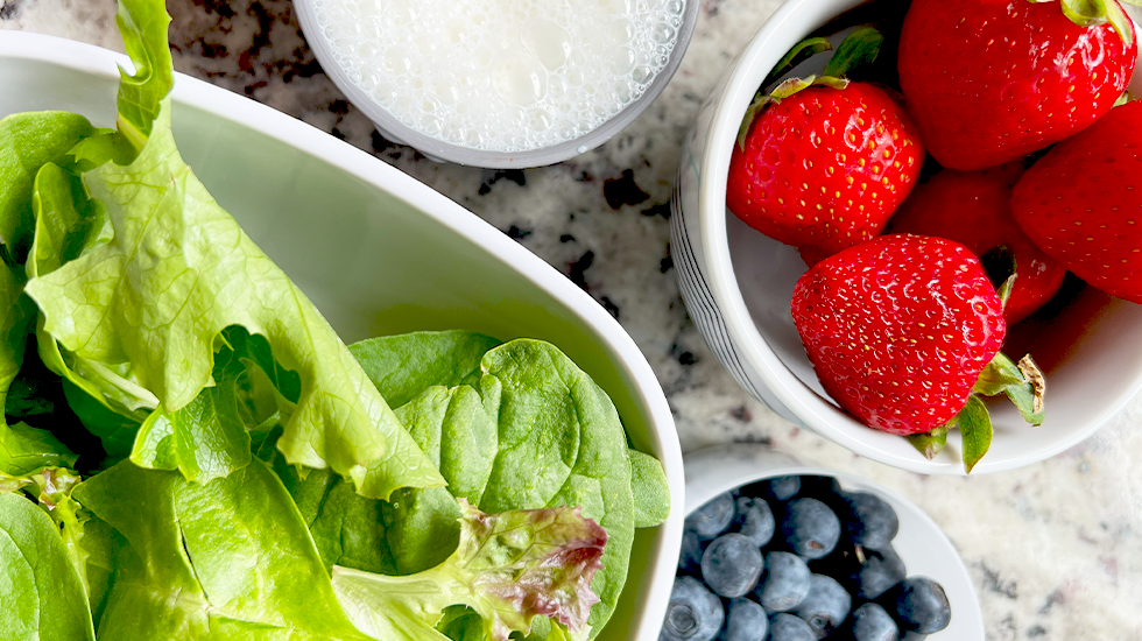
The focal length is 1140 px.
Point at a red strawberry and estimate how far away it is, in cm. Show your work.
Position in the image: (911, 339)
Opposite edges: (813, 267), (1040, 421)
Apparent size = √((1040 − 813)² + (421 − 267)²) = 274 px
Physical size ≈ 6.4 cm
Depth = focal length × physical size ÷ apparent size = 1140 × 6.4 ÷ 274 = 26.6 cm
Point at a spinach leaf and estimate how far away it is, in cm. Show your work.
Position in the image: (562, 451)
Opposite edges: (513, 342), (618, 598)
Apparent size = √((618 − 513)² + (598 − 342)²) = 277 px
Physical size ≈ 5.8 cm
Depth = focal length × physical size ÷ apparent size = 1140 × 5.8 ÷ 277 = 23.9 cm
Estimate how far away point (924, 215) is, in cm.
29.3
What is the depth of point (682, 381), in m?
0.331
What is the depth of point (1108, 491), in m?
0.356
